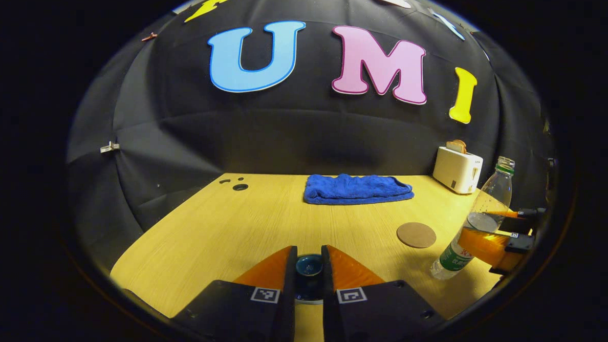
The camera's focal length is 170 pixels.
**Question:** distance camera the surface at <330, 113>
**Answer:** 0.508 meters or so.

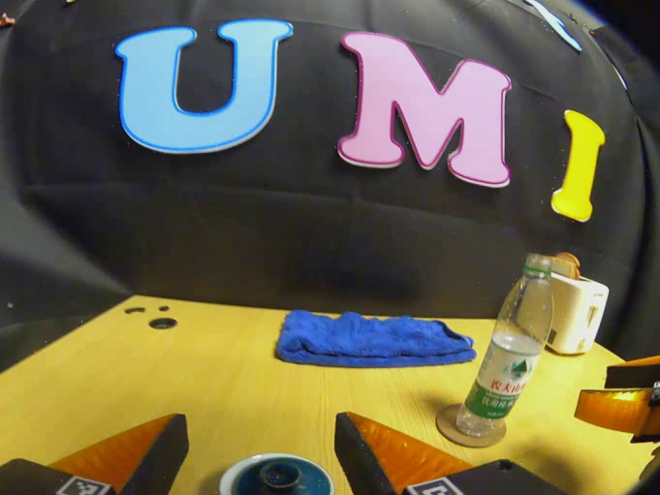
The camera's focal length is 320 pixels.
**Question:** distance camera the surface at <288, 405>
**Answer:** 0.340 meters or so.

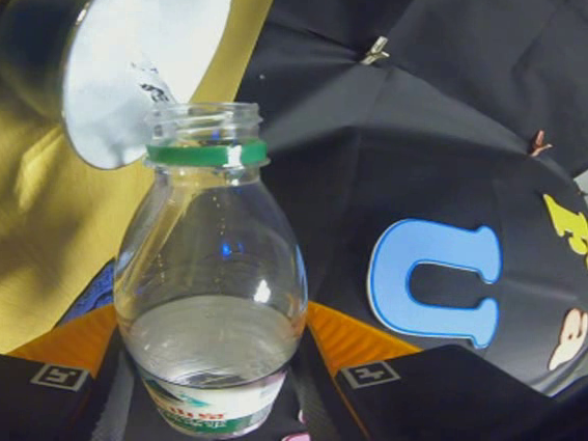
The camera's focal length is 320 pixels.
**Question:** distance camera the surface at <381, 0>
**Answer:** 0.536 meters or so.

